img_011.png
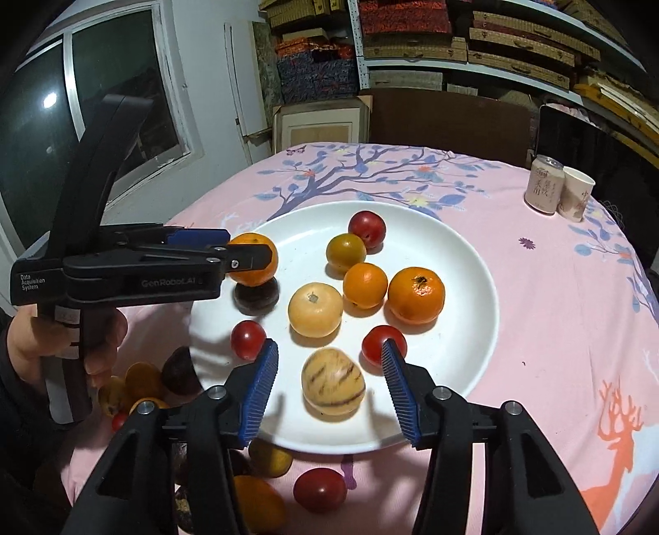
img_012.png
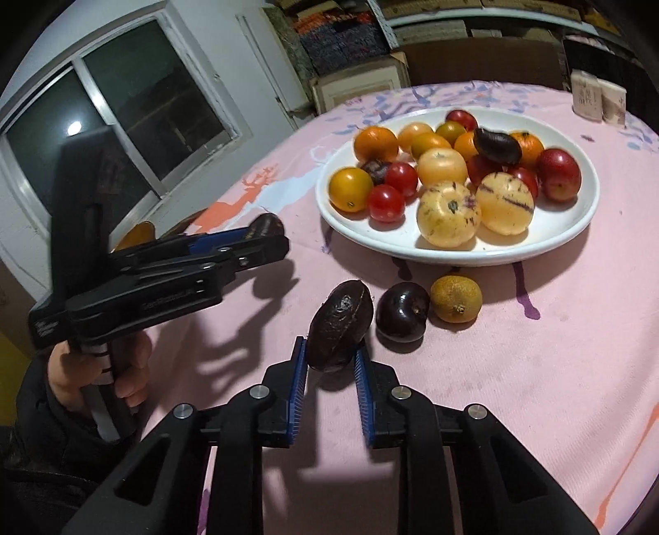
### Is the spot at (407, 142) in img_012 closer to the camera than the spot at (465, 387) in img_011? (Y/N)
N

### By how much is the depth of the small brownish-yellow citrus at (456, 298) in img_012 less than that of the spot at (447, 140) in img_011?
91.3 cm

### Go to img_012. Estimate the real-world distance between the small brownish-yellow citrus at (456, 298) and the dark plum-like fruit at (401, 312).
2.9 cm

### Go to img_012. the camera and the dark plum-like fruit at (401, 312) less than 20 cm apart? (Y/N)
Y

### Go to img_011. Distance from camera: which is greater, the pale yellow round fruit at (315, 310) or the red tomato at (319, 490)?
the pale yellow round fruit

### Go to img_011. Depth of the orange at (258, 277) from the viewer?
20.0 cm

